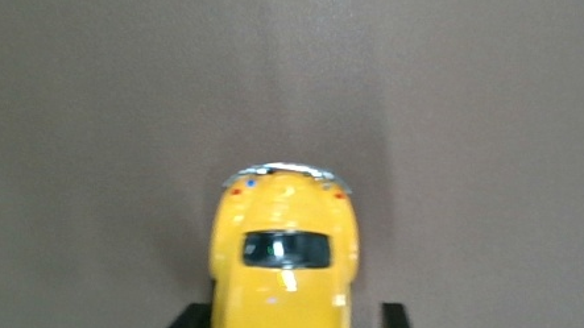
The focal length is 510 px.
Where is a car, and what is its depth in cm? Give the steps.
Location: (282, 314)
Edge pixels: (213, 309), (350, 316)
Size in the image = sqrt((350 - 213)**2 + (316 - 309)**2) = 137 px
Real size ~ 3.9 cm
Depth = focal length * real size / size in the image = 510 * 3.9 / 137 = 14.5 cm
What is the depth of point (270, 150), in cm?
17.5
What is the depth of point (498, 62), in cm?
18.7
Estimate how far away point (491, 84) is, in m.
0.187
